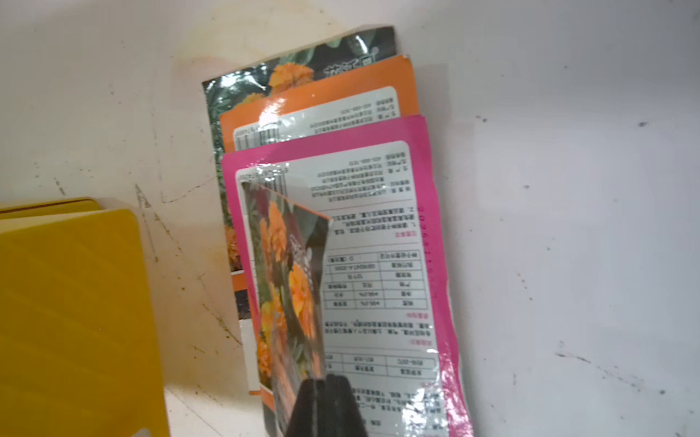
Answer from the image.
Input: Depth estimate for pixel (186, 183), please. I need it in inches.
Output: 8.6
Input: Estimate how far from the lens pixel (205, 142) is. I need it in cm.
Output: 20.9
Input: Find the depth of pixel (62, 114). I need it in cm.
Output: 24.3
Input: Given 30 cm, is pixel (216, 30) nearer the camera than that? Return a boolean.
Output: True
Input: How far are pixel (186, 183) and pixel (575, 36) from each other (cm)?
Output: 20.8
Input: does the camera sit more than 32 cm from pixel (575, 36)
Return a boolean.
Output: False
